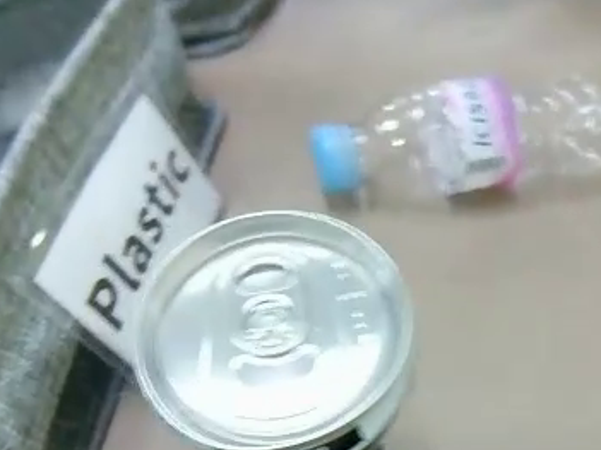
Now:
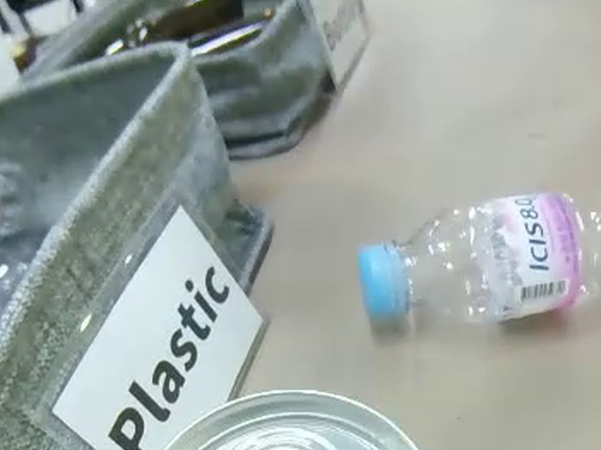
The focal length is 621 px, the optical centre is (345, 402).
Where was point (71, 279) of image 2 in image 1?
[46, 160]
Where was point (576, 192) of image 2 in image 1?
[515, 80]
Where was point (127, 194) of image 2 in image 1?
[93, 85]
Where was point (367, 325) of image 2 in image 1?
[322, 200]
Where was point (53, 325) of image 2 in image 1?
[33, 202]
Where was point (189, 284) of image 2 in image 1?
[153, 166]
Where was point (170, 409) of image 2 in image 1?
[140, 279]
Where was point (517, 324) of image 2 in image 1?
[464, 198]
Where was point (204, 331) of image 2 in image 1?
[168, 208]
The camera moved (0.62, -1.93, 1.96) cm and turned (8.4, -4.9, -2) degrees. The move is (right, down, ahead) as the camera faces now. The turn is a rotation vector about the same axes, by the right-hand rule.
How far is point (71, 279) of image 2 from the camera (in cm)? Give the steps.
Same point in image 1: (46, 160)
Lens distortion: too large to triangulate
Estimated depth ≈ 19.3 cm
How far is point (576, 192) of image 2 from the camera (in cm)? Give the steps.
Same point in image 1: (515, 80)
Lens distortion: too large to triangulate
Estimated depth ≈ 34.6 cm
